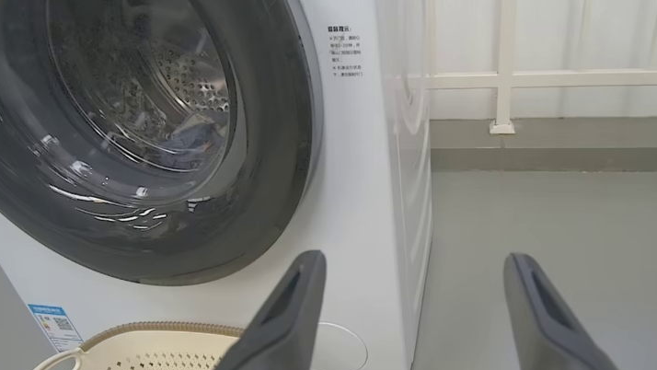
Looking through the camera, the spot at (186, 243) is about 51.2 centimetres away.
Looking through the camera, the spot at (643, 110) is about 110.6 centimetres away.
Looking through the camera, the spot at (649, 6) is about 96.3 centimetres away.
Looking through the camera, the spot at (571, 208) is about 95.6 centimetres away.
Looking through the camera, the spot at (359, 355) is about 58.2 centimetres away.
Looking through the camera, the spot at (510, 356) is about 61.9 centimetres away.
